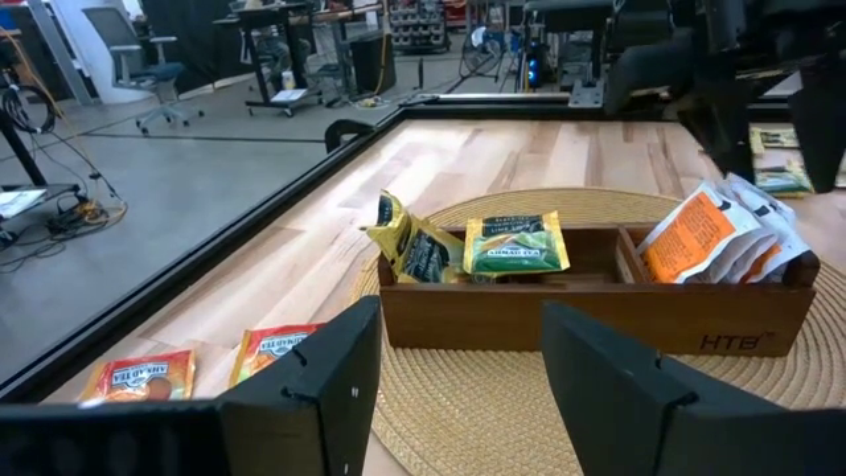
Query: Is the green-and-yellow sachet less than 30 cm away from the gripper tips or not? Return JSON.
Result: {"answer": true}
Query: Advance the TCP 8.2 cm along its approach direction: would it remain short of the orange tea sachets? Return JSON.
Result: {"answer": true}
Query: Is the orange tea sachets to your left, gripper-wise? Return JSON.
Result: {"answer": false}
